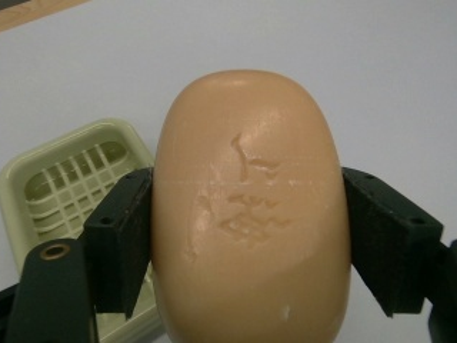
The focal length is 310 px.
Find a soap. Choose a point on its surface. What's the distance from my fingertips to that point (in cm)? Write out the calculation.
Where the fingertips would meet: pixel (239, 192), depth ≈ 11.4 cm
Soap: pixel (252, 230), depth ≈ 7.1 cm
Forward = object depth - fingertip depth = 7.1 - 11.4 = -4.3 cm
Right of the fingertips ≈ -0.1 cm
Down from the fingertips ≈ 0.6 cm
Distance = √(forward² + right² + down²) = √((-4.3)² + (-0.1)² + 0.6²) = 4.3 cm
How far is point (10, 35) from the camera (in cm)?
29.5
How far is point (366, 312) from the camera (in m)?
0.17
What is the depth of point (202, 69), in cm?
26.6
